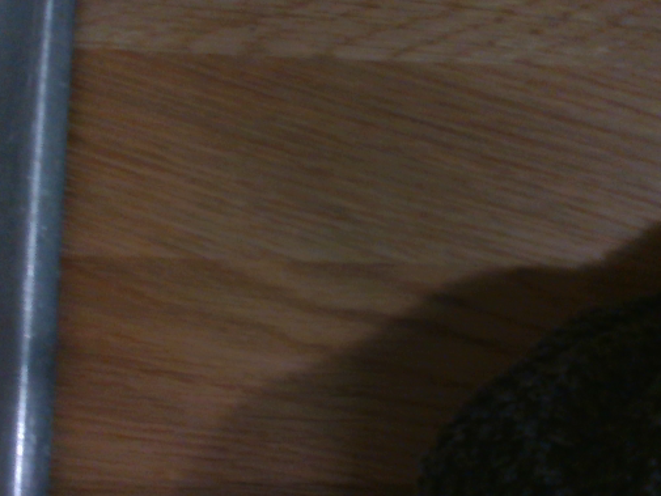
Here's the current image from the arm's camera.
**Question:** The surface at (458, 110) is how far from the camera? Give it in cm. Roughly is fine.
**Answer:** 18cm

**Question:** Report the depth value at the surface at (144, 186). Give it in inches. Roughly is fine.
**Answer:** 7in

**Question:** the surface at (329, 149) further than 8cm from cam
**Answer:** yes

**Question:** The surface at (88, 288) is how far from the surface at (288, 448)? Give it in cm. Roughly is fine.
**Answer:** 6cm

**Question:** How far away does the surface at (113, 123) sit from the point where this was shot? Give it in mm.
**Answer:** 180mm

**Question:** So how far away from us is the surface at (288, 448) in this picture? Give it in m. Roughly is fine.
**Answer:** 0.17m

